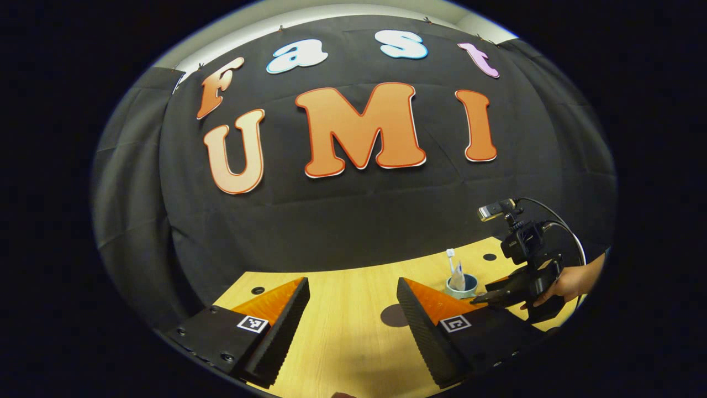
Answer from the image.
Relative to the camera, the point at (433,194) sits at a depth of 57.2 centimetres.
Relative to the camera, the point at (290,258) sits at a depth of 64.1 centimetres.
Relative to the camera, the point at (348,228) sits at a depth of 60.4 centimetres.
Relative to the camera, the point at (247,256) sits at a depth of 64.0 centimetres.
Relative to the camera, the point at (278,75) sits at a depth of 43.4 centimetres.
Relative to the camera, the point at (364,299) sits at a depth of 48.2 centimetres.
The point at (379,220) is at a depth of 59.7 centimetres.
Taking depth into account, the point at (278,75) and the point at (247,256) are 83.4 centimetres apart.
